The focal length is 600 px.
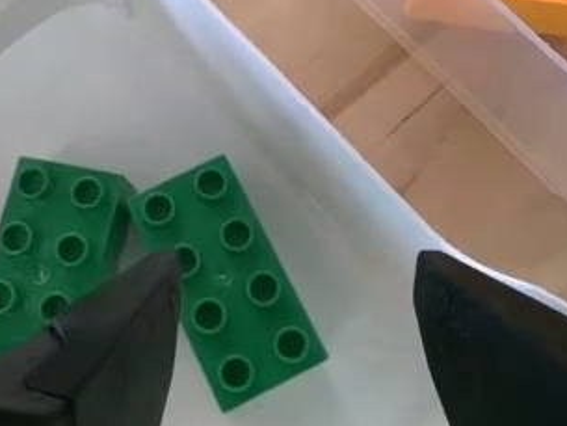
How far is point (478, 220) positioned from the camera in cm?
19.8

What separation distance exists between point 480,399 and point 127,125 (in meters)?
0.147

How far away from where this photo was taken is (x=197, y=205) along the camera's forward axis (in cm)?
17.1

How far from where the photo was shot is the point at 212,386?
0.525 feet

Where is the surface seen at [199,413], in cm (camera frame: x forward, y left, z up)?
(18.2, 2.5, -5.9)

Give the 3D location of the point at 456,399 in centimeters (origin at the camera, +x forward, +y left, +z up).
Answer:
(9.4, -2.6, -2.8)

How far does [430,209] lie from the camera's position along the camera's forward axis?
7.80 inches

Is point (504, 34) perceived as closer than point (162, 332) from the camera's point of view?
No

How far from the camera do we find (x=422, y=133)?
204 millimetres

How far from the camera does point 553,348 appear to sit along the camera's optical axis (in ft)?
0.237

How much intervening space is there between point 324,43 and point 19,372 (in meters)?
0.170

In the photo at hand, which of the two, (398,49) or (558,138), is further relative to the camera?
(398,49)

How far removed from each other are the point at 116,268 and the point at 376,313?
0.081 m

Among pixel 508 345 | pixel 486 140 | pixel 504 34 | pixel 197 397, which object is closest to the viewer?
pixel 508 345

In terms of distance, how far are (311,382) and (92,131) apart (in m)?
0.107

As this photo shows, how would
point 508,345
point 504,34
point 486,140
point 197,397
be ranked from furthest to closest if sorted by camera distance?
point 486,140 → point 197,397 → point 504,34 → point 508,345

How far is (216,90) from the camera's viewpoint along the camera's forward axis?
0.652 feet

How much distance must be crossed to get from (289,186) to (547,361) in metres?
0.131

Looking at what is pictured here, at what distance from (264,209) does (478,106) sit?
7.8 cm

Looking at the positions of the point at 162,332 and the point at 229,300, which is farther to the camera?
the point at 229,300

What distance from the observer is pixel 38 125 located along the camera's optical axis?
0.641 ft

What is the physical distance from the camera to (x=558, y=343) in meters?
0.074

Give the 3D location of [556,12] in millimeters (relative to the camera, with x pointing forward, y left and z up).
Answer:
(190, -86, 63)
